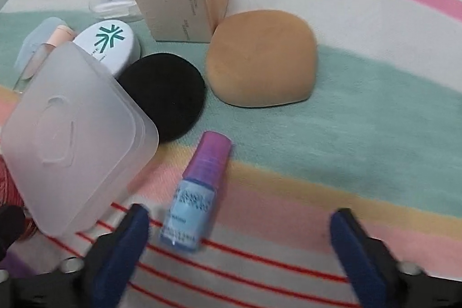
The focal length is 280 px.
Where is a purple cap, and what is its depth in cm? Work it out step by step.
Pixel: (208, 156)
Opposite edges: (194, 152), (225, 165)
Size in the image = sqrt((225 - 194)^2 + (165 - 152)^2) = 34 px
Actual size ≈ 1.5 cm
Distance = focal length * actual size / size in the image = 280 * 1.5 / 34 = 12.4 cm
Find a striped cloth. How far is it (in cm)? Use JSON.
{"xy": [372, 131], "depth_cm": 13.8}
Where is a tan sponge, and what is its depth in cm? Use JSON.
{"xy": [261, 58], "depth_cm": 14.3}
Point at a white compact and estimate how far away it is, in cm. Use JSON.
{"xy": [107, 45], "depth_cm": 15.5}
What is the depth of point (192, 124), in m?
0.15
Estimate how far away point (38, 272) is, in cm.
12.3
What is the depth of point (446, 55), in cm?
15.2
